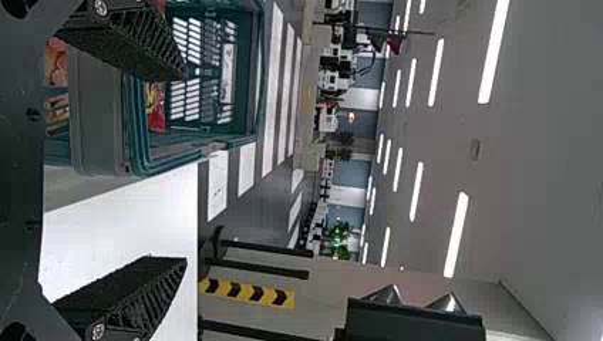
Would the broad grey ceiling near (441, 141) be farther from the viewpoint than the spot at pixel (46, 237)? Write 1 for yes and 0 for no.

1

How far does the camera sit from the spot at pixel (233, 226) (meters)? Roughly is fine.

About 3.3 m.

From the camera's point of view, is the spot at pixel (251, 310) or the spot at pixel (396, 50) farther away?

The spot at pixel (396, 50) is farther.

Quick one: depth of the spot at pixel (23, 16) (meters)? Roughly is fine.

I'd say 0.1 m.

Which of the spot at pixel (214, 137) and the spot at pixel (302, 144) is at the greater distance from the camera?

The spot at pixel (302, 144) is the farther one.

